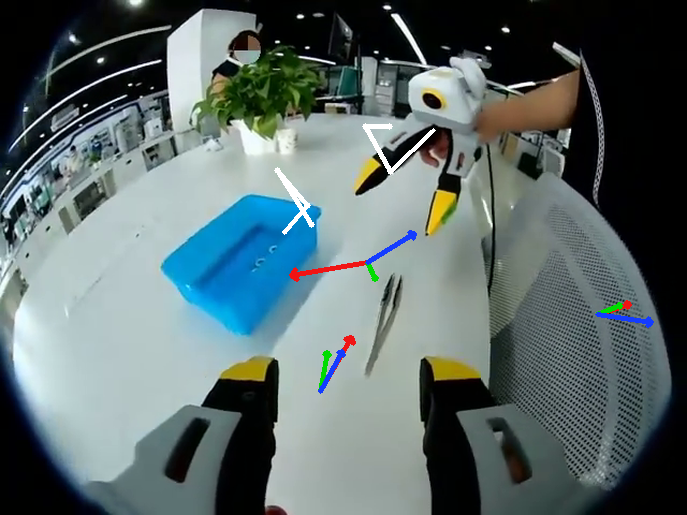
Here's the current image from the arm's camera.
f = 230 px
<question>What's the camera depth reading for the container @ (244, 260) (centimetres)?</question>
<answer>26.5 cm.</answer>
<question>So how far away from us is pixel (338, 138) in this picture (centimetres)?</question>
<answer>77.5 cm.</answer>
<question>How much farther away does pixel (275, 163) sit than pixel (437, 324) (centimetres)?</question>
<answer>33.3 cm.</answer>
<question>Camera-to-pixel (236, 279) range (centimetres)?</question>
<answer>24.2 cm.</answer>
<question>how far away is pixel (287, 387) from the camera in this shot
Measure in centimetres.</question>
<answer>15.9 cm.</answer>
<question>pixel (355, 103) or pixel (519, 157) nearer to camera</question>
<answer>Pixel (355, 103).</answer>
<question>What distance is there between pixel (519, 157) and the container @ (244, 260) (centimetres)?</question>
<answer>518.8 cm.</answer>
